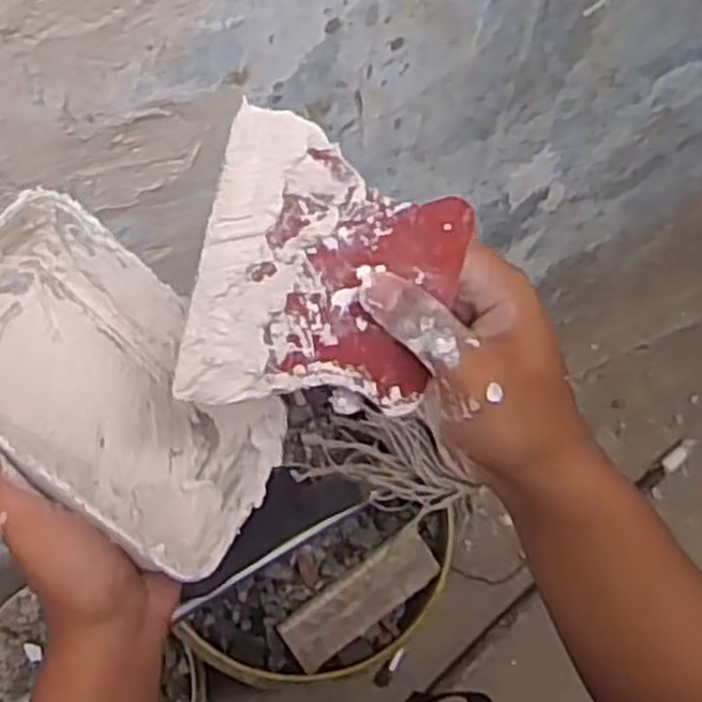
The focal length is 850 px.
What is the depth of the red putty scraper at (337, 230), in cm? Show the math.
Edges: (288, 110), (214, 406)
Physical span ≈ 12.7 cm
Span in pixels = √((288 - 214)² + (406 - 110)²) = 305 px
Distance from the camera = focal length × physical span / span in pixels = 850 × 12.7 / 305 = 35.4 cm
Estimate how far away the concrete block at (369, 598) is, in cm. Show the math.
Edges: (291, 652), (428, 547)
Physical span ≈ 16.6 cm
Span in pixels = √((428 - 291)² + (652 - 547)²) = 173 px
Distance from the camera = focal length × physical span / span in pixels = 850 × 16.6 / 173 = 81.6 cm
